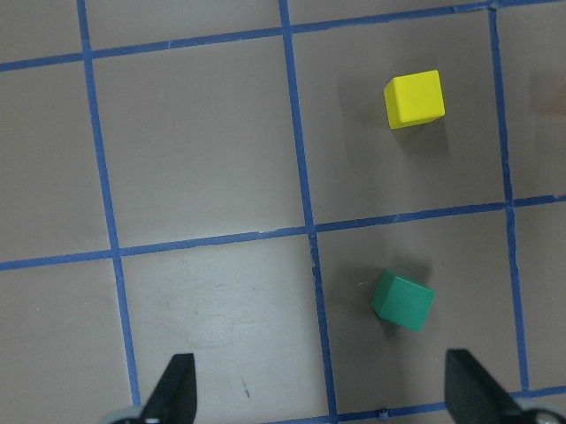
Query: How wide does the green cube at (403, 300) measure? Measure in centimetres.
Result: 6.4 cm
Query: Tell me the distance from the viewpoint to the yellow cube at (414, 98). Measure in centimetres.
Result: 44.3 cm
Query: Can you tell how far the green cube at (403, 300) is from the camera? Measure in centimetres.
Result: 45.1 cm
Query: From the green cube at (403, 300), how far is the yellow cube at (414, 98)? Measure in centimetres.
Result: 22.1 cm
